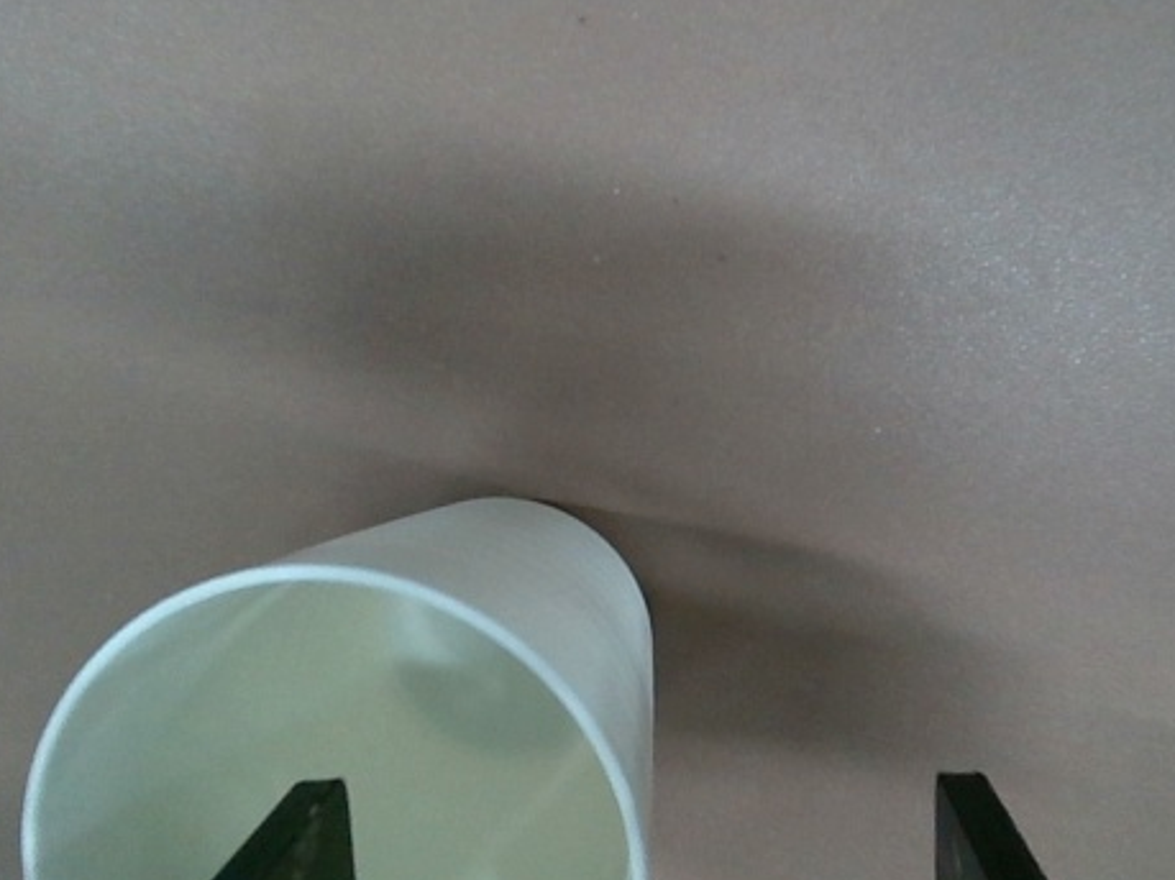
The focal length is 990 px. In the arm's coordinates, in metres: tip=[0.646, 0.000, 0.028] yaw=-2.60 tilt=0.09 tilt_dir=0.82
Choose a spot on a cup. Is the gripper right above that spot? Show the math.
Cup: pixel (449, 661)
Spot straight below the gripper: (642, 789)
Error right in the image ~ -0.043 m
Error up in the image ~ 0.011 m
Image right, in the arm's axes = (cos(yaw), sin(yaw)) = (cos(-2.60), sin(-2.60)) = (-0.857, -0.516)
Image up, in the arm's axes = (-sin(yaw), cos(yaw)) = (0.516, -0.857)
Move = error right * image right + error up * image up = -0.043 * (-0.857, -0.516) + 0.011 * (0.516, -0.857) = (0.043, 0.013) m
Goal = tip + move = (0.646, 0.000) + (0.043, 0.013) = (0.689, 0.013) m
Distance to move = sqrt(0.043**2 + 0.013**2) = 0.045 m
Lined up (within 0.02 m)? 0.045 >= 0.02, so no
